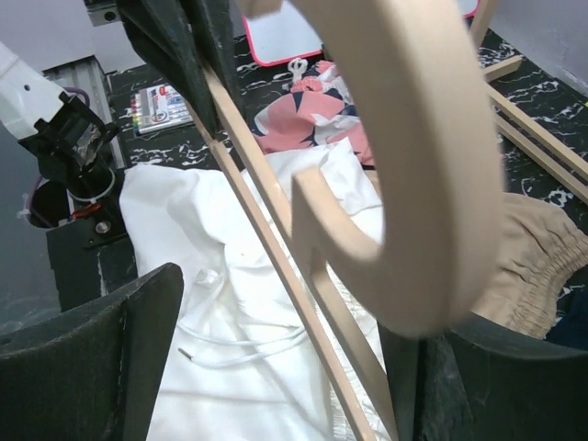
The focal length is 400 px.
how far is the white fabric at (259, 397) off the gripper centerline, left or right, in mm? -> 30 mm left
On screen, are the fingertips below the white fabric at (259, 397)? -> no
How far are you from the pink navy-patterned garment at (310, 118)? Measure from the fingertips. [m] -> 0.44 m
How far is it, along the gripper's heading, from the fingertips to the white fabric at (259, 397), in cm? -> 4 cm
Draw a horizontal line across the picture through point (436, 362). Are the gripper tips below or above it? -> above
